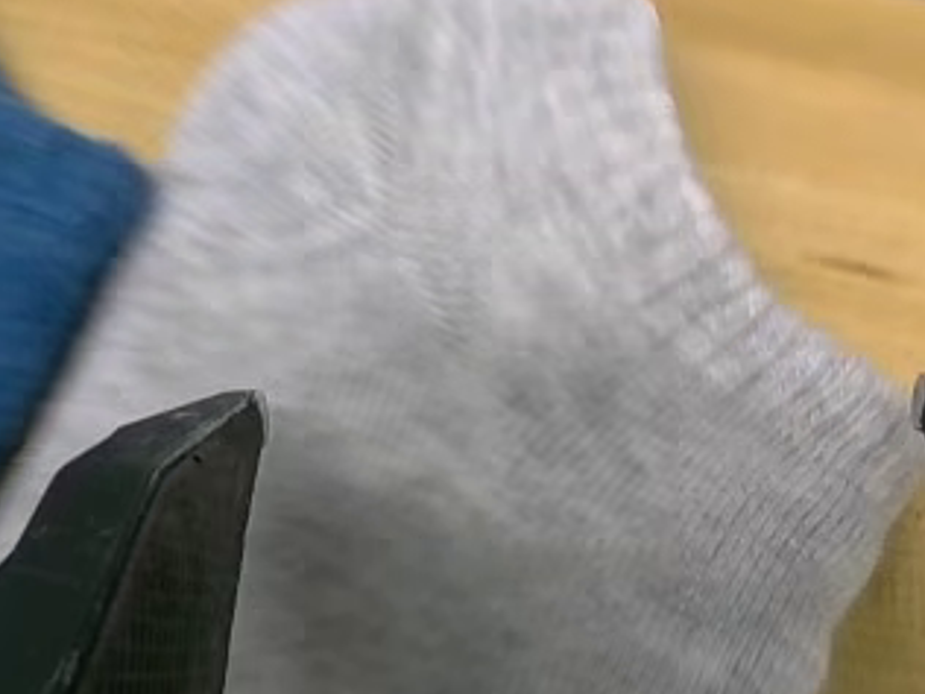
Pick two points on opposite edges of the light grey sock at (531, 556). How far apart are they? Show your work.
True size ≈ 7.8 cm
Endpoints: (81, 358), (817, 682)
Size in the image = √((817 - 81)² + (682 - 358)²) = 804 px
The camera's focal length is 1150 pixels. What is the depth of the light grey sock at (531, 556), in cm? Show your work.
Distance = focal length × true size / size in the image = 1150 × 7.8 / 804 = 11.2 cm
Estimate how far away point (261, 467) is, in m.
0.110
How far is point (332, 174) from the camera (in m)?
0.123
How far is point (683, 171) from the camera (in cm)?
11.8
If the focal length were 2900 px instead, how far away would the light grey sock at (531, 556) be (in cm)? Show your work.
Distance = focal length × true size / size in the image = 2900 × 7.8 / 804 = 28.1 cm
